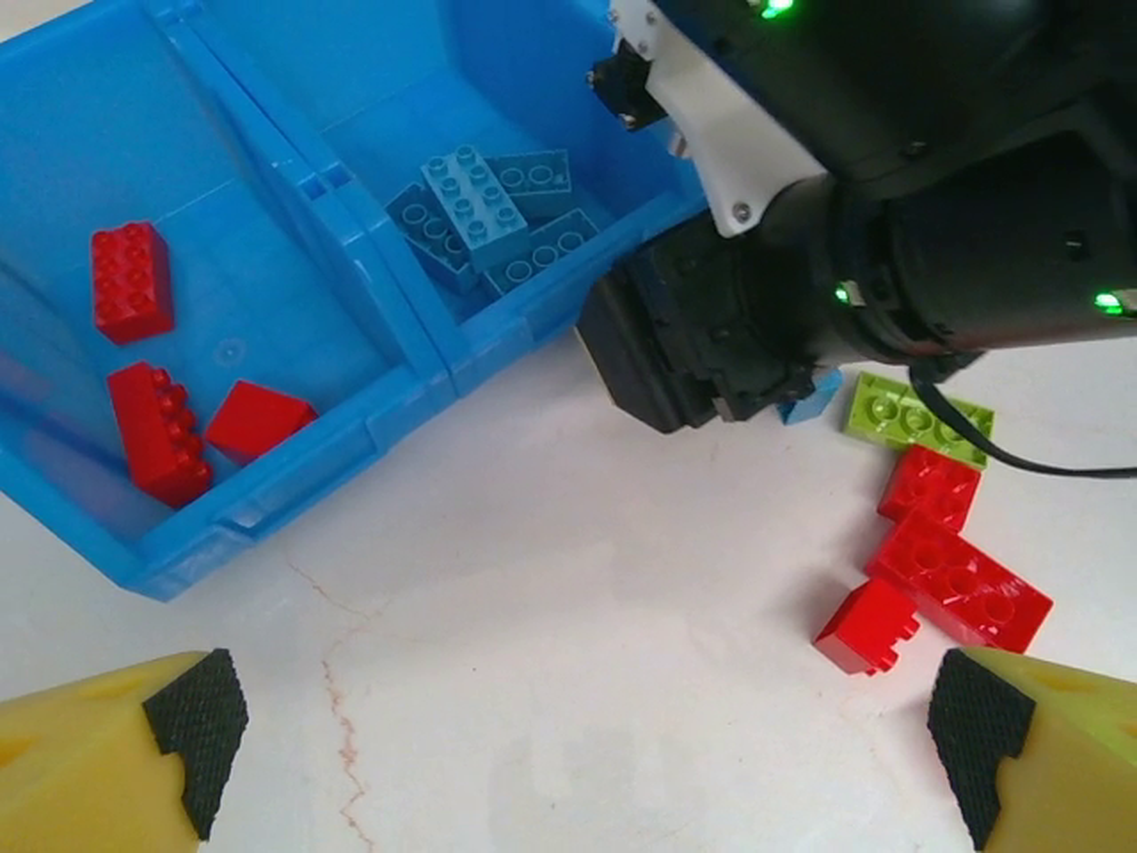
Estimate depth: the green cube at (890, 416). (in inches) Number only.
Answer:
13.1
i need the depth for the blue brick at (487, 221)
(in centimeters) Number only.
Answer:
34.4
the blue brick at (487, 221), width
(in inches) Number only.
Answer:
1.2
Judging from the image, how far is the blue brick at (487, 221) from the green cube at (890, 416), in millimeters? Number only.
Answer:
217
